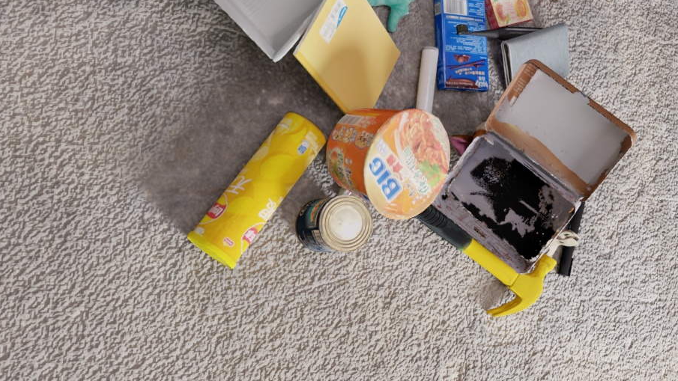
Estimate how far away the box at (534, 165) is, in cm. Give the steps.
Edges: (589, 97), (486, 247)
Real size across the line of sight ≈ 25.4 cm
Size in the image = √((589 − 486)² + (247 − 97)²) = 182 px
Focal length ≈ 690 px
Depth = focal length × real size / size in the image = 690 × 25.4 / 182 = 96.3 cm
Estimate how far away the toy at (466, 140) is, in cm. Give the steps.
Edges: (453, 134), (580, 221)
Real size across the line of sight ≈ 23.9 cm
Size in the image = √((580 − 453)² + (221 − 134)²) = 154 px
Depth = focal length × real size / size in the image = 690 × 23.9 / 154 = 107.1 cm
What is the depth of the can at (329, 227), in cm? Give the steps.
Edges: (295, 223), (372, 223)
Real size across the line of sight ≈ 10.4 cm
Size in the image = 372 − 295 = 77 px
Depth = focal length × real size / size in the image = 690 × 10.4 / 77 = 93.2 cm
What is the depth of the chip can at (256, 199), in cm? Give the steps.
Edges: (308, 119), (208, 254)
Real size across the line of sight ≈ 22.3 cm
Size in the image = √((308 − 208)² + (254 − 119)²) = 168 px
Depth = focal length × real size / size in the image = 690 × 22.3 / 168 = 91.6 cm
